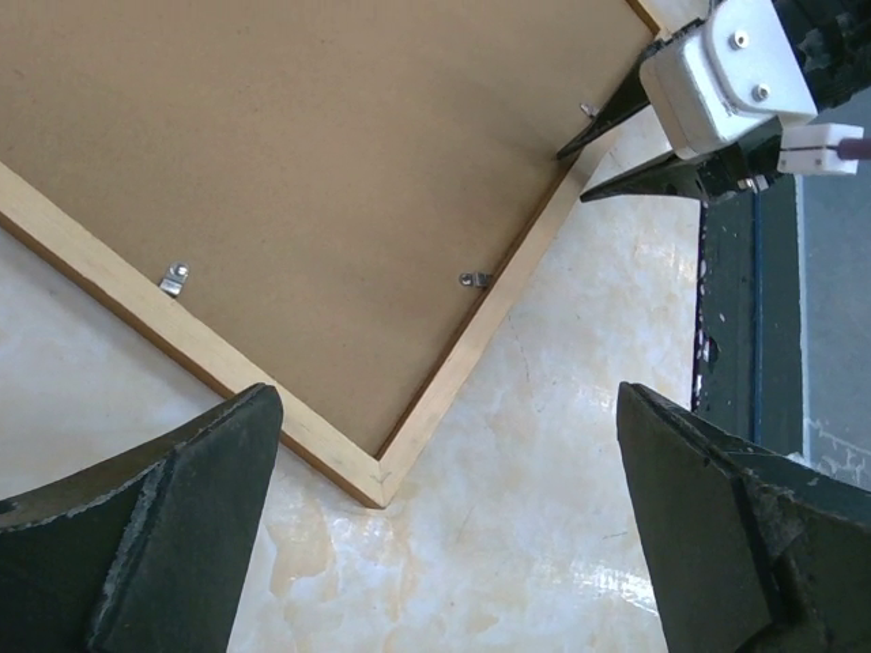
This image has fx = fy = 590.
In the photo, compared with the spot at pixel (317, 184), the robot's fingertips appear lower.
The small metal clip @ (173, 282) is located 16 cm from the end effector's fingertips.
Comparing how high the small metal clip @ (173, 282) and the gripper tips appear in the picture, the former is higher.
